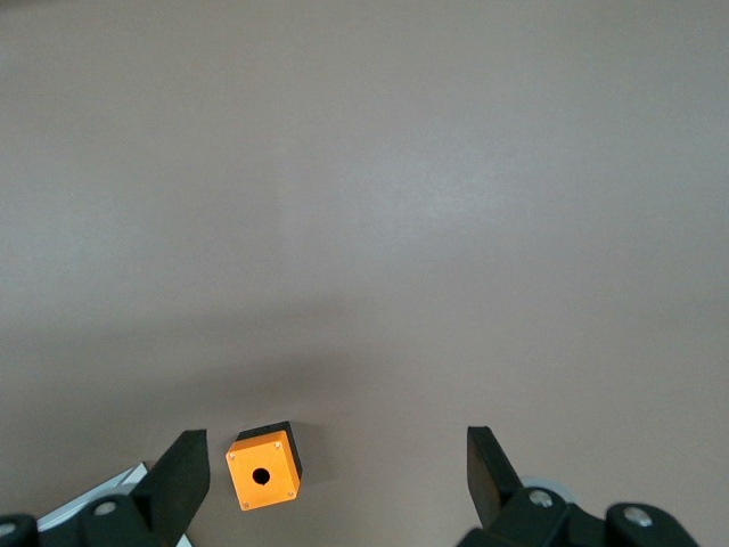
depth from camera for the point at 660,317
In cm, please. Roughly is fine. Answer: 60 cm
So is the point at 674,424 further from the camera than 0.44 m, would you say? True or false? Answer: true
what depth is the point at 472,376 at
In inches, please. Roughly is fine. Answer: 24 in
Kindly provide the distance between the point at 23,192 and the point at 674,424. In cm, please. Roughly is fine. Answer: 94 cm
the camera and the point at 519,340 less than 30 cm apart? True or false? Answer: false
